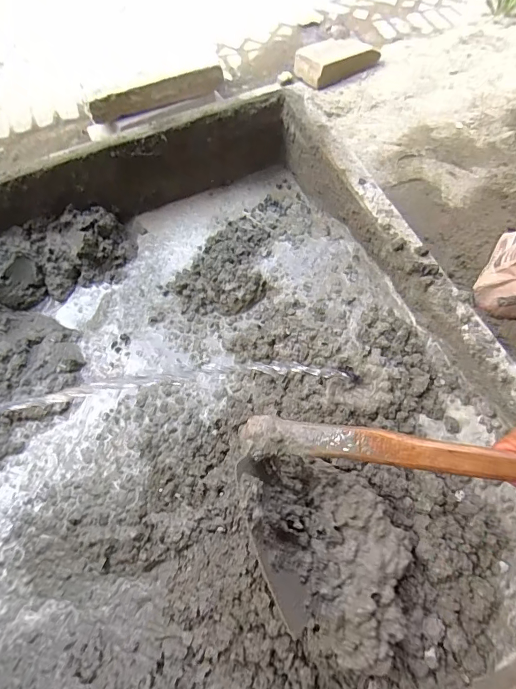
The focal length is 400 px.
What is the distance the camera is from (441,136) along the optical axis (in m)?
1.511

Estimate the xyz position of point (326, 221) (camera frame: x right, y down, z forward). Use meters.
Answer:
(0.181, -0.325, 1.051)

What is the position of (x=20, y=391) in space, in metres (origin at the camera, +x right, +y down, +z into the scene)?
(-0.541, 0.108, 0.909)

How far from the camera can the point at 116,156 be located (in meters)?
1.043

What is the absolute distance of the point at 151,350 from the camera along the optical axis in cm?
98.5

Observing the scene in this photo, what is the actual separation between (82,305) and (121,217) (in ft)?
0.995

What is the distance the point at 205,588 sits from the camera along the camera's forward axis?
2.325 ft

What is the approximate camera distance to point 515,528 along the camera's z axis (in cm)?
65.0

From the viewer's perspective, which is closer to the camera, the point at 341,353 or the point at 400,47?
the point at 341,353

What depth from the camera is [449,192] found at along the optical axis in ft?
4.550

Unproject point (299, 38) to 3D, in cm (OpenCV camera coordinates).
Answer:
(22.4, -165.0, 215.4)

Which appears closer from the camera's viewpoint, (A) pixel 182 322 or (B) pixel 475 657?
(B) pixel 475 657

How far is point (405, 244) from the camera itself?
829 millimetres

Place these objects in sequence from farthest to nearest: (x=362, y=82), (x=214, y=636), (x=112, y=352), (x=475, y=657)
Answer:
(x=362, y=82) → (x=112, y=352) → (x=214, y=636) → (x=475, y=657)

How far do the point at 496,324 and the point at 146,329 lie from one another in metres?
0.924

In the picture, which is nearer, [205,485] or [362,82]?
[205,485]

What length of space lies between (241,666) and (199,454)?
373 mm

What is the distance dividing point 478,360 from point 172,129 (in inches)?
36.31

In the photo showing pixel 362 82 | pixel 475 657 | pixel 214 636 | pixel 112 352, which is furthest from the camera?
pixel 362 82

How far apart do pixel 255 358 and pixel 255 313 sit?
0.130 m

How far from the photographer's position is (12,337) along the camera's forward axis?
0.956 meters

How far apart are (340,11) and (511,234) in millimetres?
1793

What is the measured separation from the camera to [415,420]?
2.363 feet
